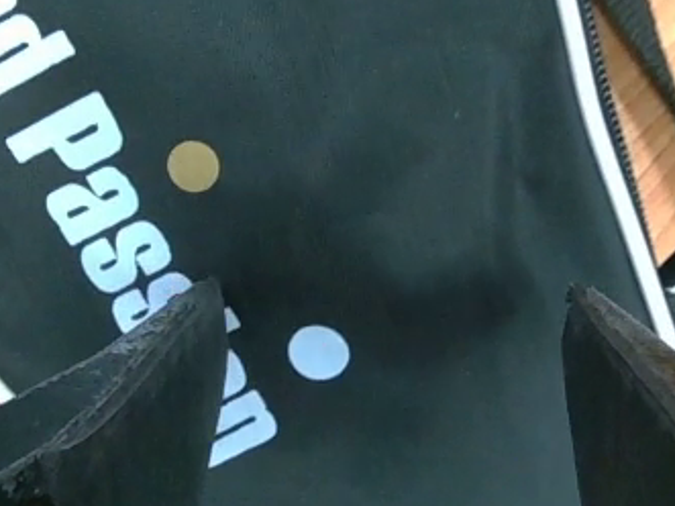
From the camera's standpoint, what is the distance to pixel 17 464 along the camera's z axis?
7.9 cm

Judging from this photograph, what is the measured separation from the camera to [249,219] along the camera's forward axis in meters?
0.165

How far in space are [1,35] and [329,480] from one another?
10.5 centimetres

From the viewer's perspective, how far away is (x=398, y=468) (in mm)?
186

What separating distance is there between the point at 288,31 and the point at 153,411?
0.248ft

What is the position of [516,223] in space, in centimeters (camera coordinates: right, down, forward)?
(3.6, -0.6, 17.2)

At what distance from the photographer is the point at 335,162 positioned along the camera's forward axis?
0.162m

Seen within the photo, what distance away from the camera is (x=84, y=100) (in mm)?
153

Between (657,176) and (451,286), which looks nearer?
(451,286)

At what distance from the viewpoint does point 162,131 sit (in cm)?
15.7

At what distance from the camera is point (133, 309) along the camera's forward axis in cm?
16.7

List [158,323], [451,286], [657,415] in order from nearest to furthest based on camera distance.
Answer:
[657,415], [158,323], [451,286]

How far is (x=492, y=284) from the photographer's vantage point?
176mm

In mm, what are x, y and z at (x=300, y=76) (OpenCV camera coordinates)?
(-6, -31, 156)

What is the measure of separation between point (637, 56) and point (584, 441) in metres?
0.095

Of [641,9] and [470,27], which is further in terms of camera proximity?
[641,9]

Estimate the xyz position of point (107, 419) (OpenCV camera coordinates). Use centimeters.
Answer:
(-2.3, 1.7, 9.2)

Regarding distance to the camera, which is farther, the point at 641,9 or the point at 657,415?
the point at 641,9

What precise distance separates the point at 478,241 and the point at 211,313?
60mm

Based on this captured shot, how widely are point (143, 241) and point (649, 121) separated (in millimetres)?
112

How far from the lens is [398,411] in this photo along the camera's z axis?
18.2 centimetres

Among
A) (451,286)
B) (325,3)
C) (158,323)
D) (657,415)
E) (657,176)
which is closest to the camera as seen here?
(657,415)

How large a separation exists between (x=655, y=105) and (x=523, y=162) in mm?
44
